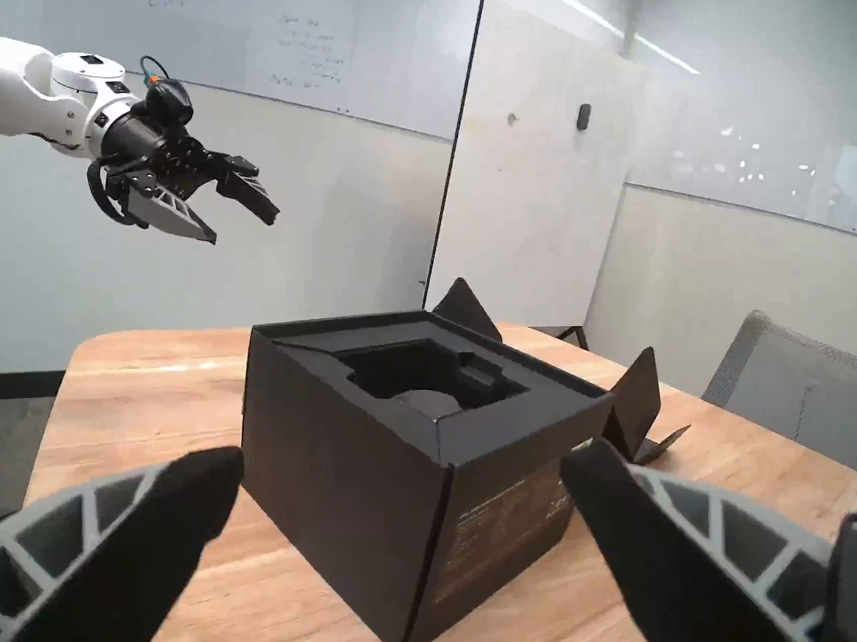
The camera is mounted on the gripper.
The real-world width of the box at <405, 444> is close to 28.9 cm.
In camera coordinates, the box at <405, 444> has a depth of 27.7 cm.
